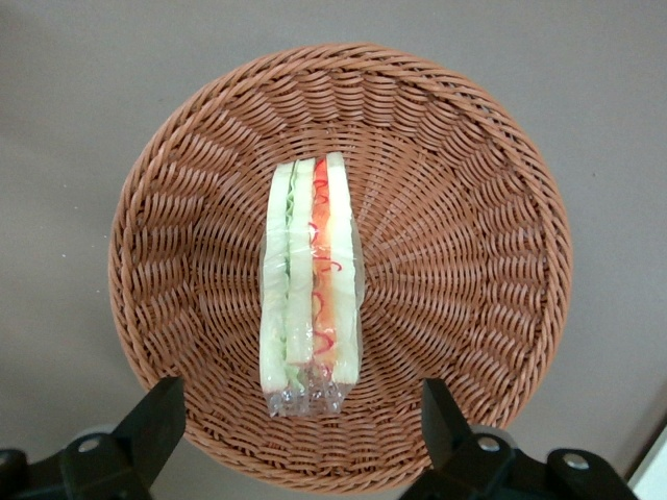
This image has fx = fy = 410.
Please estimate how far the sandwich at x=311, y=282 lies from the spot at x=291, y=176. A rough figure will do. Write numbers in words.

Eight centimetres

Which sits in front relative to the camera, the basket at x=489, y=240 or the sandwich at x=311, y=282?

The sandwich

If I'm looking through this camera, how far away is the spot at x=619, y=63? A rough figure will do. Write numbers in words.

Twenty-nine centimetres

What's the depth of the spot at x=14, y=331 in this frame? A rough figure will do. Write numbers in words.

Thirty-two centimetres

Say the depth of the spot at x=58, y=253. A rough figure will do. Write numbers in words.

Thirty-one centimetres

